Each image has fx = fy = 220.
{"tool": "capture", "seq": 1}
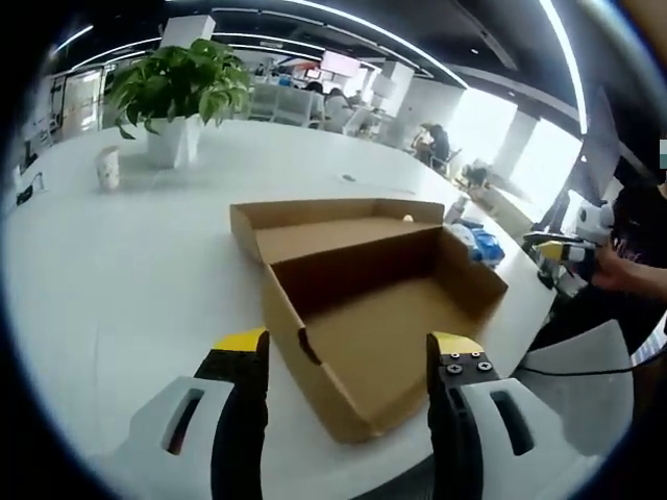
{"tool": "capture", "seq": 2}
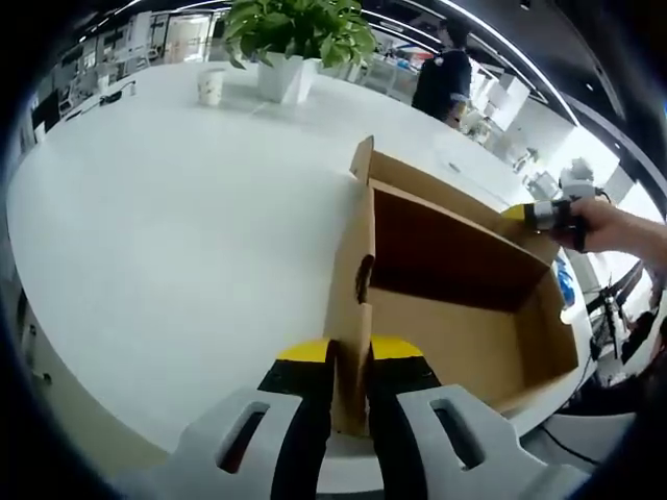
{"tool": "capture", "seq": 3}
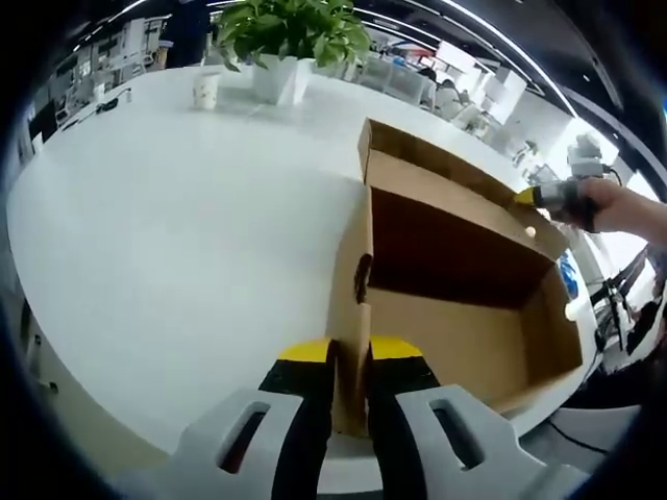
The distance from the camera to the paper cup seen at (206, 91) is 31.6 centimetres.
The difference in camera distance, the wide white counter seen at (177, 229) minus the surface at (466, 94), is -181.2 centimetres.
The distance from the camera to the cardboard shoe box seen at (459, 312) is 20.3 centimetres.
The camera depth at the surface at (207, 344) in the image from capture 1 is 17.3 centimetres.
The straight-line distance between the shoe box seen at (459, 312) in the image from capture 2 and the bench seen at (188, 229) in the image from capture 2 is 29.5 centimetres.
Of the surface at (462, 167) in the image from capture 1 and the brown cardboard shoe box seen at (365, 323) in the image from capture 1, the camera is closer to the brown cardboard shoe box seen at (365, 323) in the image from capture 1.
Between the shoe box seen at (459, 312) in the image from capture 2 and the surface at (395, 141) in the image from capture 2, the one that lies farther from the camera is the surface at (395, 141) in the image from capture 2.
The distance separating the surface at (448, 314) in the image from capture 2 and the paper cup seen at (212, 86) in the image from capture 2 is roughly 56.7 centimetres.
